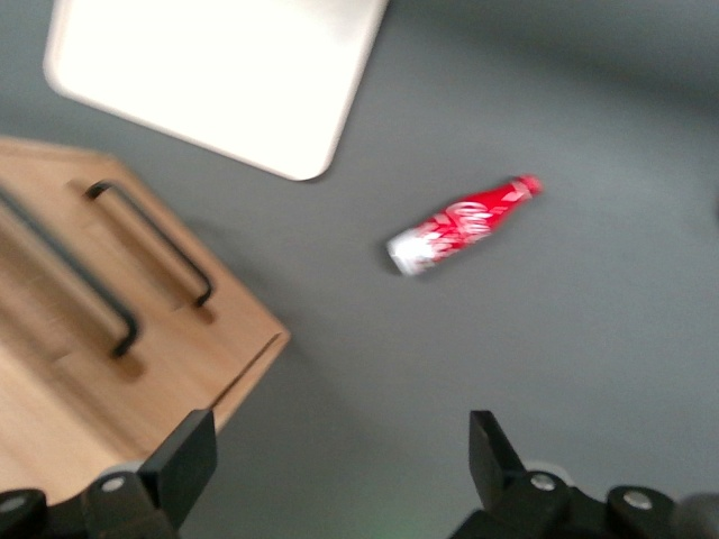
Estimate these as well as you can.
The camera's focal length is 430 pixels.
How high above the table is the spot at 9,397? 333 mm
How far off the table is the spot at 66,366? 306 mm
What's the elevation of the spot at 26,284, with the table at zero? 282 mm
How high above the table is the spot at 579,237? 0 mm
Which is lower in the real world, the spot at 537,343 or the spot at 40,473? The spot at 537,343
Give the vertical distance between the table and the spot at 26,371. 328 mm
